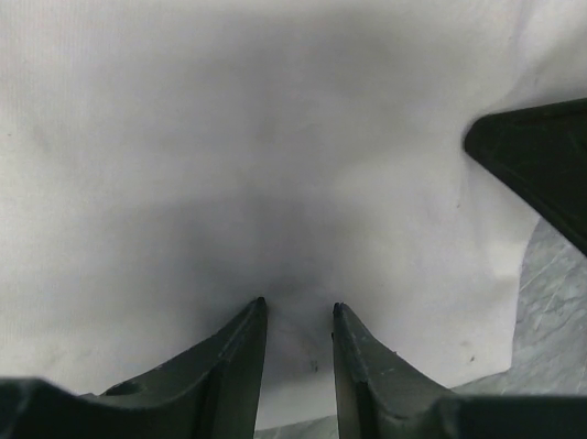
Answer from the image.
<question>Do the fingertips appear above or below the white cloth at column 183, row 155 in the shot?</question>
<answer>Below.</answer>
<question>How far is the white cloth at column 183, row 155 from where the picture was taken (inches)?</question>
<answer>Roughly 5.1 inches.</answer>
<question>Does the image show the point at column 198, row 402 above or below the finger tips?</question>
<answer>Below.</answer>
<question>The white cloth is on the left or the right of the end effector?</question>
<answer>Left.</answer>
